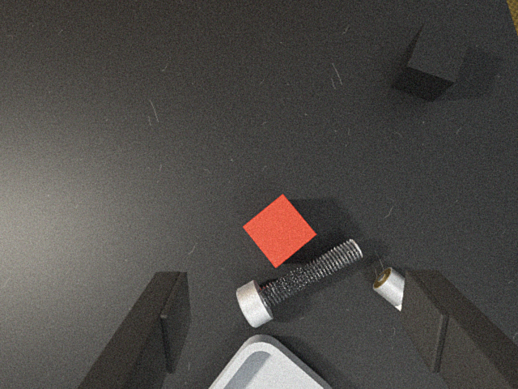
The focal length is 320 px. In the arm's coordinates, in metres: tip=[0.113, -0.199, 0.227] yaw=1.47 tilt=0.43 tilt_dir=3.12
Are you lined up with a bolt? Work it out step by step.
Bolt: at (264, 298)
Going straight down, the gripper lands at: (284, 257)
Error right in the image ~ -0.020 m
Error up in the image ~ -0.034 m
Image right, in the arm's axes = (cos(yaw), sin(yaw)) = (cos(1.47), sin(1.47)) = (0.101, 0.995)
Image up, in the arm's axes = (-sin(yaw), cos(yaw)) = (-0.995, 0.101)
Move = error right * image right + error up * image up = -0.020 * (0.101, 0.995) + (-0.034) * (-0.995, 0.101) = (0.032, -0.023) m
New position = tip + move = (0.113, -0.199) + (0.032, -0.023) = (0.145, -0.222) m
Length of the move = sqrt(0.032**2 + (-0.023)**2) = 0.039 m
Lined up (within 0.02 m)? 0.039 >= 0.02, so no
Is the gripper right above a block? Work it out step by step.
Block: at (279, 230)
Going straight down, the gripper lands at: (284, 257)
Error right in the image ~ -0.005 m
Error up in the image ~ 0.026 m
Image right, in the arm's axes = (cos(yaw), sin(yaw)) = (cos(1.47), sin(1.47)) = (0.101, 0.995)
Image up, in the arm's axes = (-sin(yaw), cos(yaw)) = (-0.995, 0.101)
Move = error right * image right + error up * image up = -0.005 * (0.101, 0.995) + 0.026 * (-0.995, 0.101) = (-0.026, -0.002) m
New position = tip + move = (0.113, -0.199) + (-0.026, -0.002) = (0.087, -0.201) m
Length of the move = sqrt((-0.026)**2 + (-0.002)**2) = 0.026 m
Lined up (within 0.02 m)? 0.026 >= 0.02, so no
